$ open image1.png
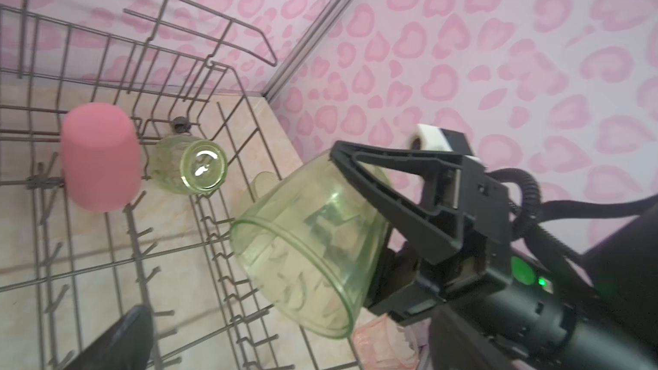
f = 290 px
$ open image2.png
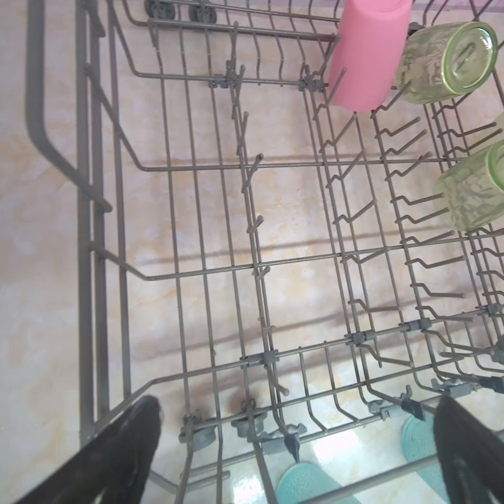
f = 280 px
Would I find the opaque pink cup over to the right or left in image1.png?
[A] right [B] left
[B]
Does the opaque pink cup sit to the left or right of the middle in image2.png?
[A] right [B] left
[A]
